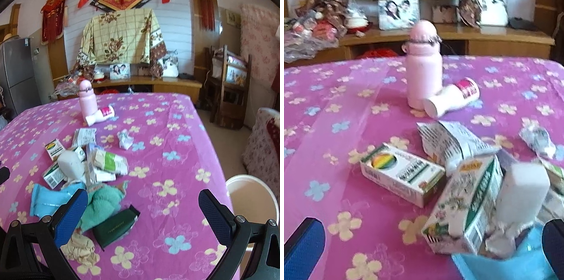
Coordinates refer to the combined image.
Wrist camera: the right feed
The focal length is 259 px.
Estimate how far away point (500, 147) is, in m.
0.399
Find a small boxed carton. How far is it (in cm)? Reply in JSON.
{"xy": [401, 172], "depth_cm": 31.3}
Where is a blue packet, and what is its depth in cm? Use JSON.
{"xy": [504, 279], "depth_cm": 16.9}
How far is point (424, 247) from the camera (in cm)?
25.7
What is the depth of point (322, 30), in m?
1.307
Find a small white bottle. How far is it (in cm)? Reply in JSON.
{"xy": [452, 97], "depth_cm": 46.8}
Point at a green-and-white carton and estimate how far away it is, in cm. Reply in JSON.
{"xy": [466, 208], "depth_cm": 23.6}
